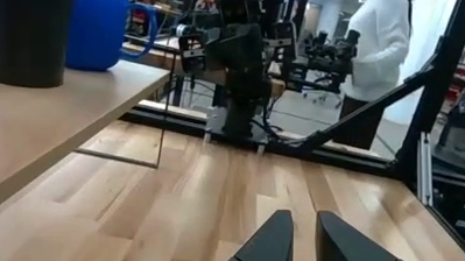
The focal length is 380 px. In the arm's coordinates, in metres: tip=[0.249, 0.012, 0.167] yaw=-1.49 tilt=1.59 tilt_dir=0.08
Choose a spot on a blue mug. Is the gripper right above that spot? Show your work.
Blue mug: at (103, 9)
Where the gripper would land: below the image
Offset right in the image ~ -0.203 m
Offset up in the image ~ 0.326 m
Image right, in the arm's axes = (cos(yaw), sin(yaw)) = (cos(-1.49), sin(-1.49)) = (0.081, -0.997)
Image up, in the arm's axes = (-sin(yaw), cos(yaw)) = (0.997, 0.081)
Move = offset right * image right + offset up * image up = -0.203 * (0.081, -0.997) + 0.326 * (0.997, 0.081) = (0.309, 0.229) m
New position = tip + move = (0.249, 0.012) + (0.309, 0.229) = (0.558, 0.241) m
Length of the move = sqrt(0.309**2 + 0.229**2) = 0.385 m
Lined up (within 0.02 m)? 0.385 >= 0.02, so no
